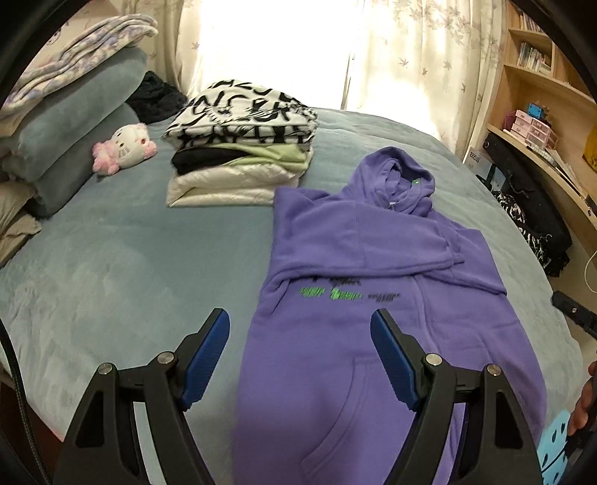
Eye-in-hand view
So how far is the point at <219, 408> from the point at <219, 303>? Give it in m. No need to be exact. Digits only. 0.14
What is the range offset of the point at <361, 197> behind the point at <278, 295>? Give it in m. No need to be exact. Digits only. 0.18
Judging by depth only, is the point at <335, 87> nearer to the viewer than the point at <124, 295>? No.
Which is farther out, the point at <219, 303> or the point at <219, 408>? point at <219, 303>
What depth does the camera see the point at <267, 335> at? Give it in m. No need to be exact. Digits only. 0.26
